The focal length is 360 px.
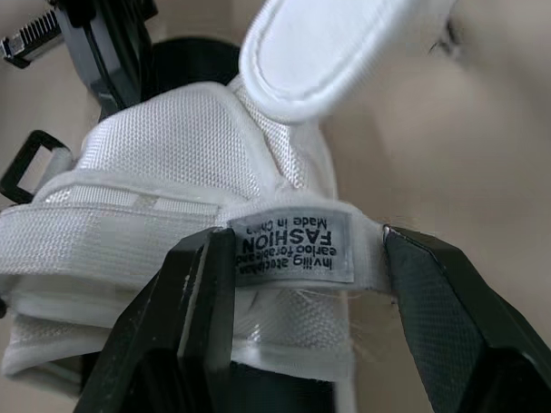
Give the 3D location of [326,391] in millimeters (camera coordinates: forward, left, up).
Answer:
(104, -15, -54)

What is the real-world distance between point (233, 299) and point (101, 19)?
14.1cm

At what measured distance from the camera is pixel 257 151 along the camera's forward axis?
117 millimetres

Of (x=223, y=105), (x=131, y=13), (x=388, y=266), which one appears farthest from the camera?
(x=131, y=13)

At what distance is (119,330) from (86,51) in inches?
5.60

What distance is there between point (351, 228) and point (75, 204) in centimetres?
7.8

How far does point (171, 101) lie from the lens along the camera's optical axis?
5.14 inches

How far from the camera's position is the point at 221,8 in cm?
20.0

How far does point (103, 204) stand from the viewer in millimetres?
103

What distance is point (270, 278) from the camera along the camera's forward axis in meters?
0.085

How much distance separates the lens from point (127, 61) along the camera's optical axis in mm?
157

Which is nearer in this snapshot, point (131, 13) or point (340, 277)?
point (340, 277)

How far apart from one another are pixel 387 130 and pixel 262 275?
0.099 meters

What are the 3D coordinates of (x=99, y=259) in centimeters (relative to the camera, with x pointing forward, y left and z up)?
(9.5, 4.8, -1.4)

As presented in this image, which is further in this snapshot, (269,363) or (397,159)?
(397,159)

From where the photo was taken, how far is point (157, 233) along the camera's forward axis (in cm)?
10.4

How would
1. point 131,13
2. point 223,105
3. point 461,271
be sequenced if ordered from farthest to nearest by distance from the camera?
point 131,13
point 223,105
point 461,271

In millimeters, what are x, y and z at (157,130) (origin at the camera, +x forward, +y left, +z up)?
(124, 42, 27)

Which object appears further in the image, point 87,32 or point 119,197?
point 87,32

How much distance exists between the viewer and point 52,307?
102 mm

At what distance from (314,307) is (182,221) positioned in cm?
4.6

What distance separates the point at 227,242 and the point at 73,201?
0.173 feet

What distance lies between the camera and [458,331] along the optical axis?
0.203ft
